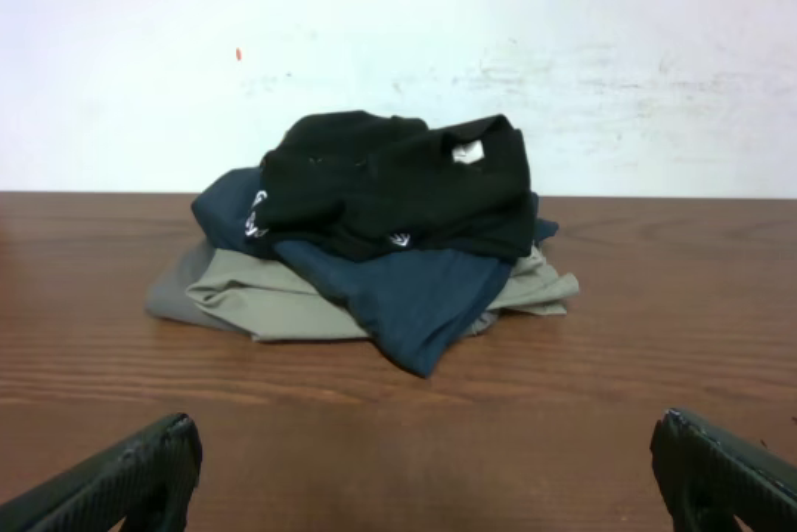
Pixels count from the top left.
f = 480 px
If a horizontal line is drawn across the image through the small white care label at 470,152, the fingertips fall below it.
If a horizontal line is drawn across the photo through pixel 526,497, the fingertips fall above it.
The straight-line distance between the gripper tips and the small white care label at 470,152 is 36cm.
